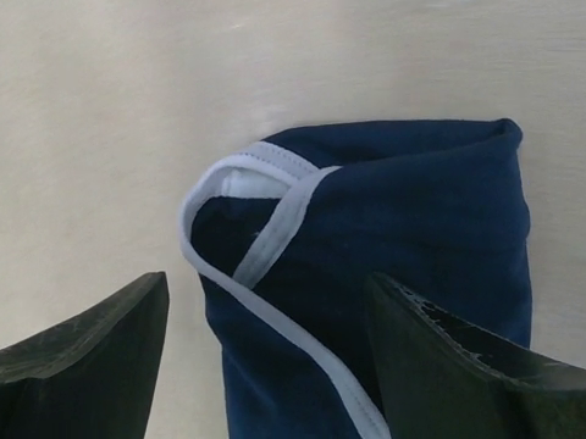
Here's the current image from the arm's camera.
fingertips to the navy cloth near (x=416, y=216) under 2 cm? nope
